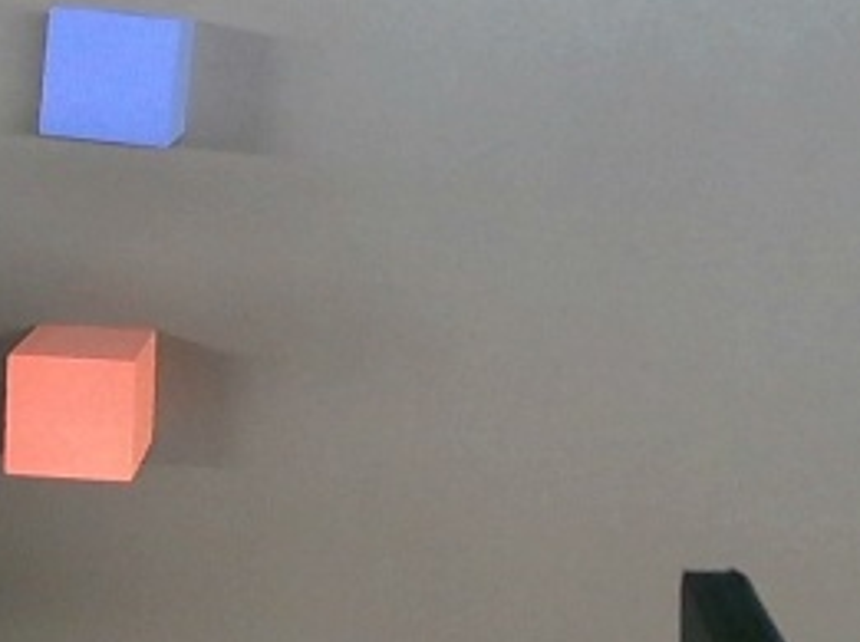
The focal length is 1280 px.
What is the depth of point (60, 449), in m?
0.62
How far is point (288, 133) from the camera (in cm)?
65.9
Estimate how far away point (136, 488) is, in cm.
68.2
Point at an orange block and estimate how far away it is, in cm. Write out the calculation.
Pixel: (77, 376)
Edge pixels: (77, 479), (83, 327)
Size in the image = √((83 - 77)² + (479 - 327)²) = 152 px
Actual size ≈ 7.4 cm
Depth = focal length · actual size / size in the image = 1280 · 7.4 / 152 = 62.3 cm
